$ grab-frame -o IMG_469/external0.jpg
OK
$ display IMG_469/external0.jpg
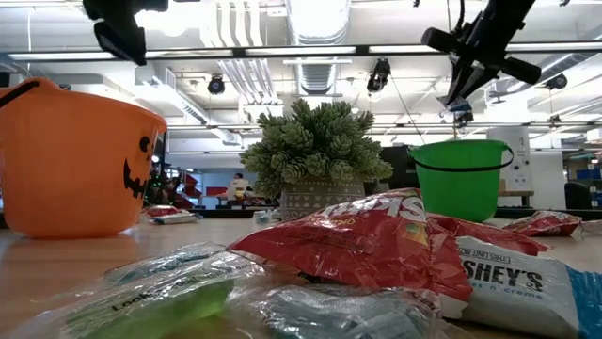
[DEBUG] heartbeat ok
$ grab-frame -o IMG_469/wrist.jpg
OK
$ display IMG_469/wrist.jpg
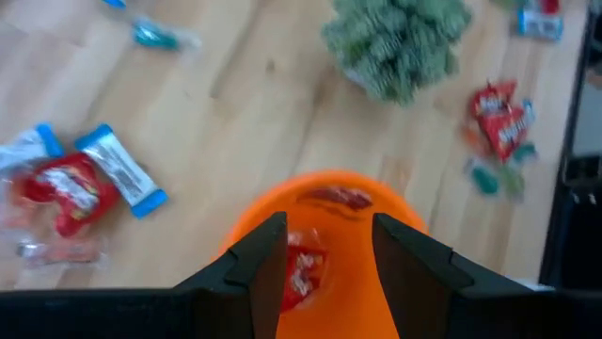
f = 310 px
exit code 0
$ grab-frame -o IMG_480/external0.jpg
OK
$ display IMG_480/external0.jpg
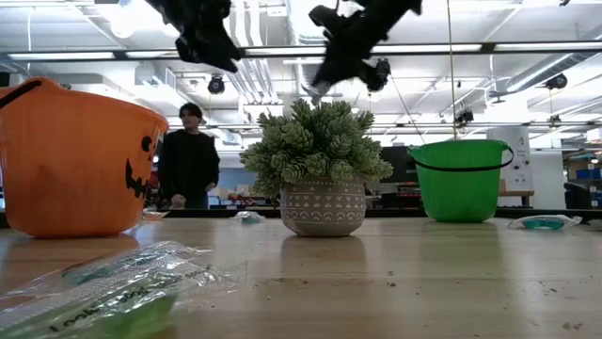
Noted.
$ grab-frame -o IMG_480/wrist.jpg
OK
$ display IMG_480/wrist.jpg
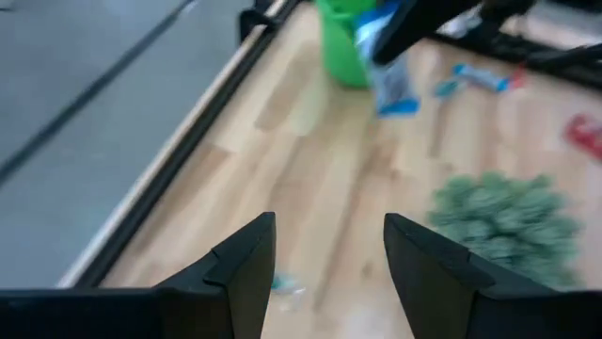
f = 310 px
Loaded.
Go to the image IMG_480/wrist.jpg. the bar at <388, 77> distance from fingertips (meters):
0.138
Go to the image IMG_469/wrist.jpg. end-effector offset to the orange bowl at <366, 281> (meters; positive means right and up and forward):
[0.050, -0.145, 0.145]
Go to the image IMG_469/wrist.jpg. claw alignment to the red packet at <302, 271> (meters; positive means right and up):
[-0.011, -0.149]
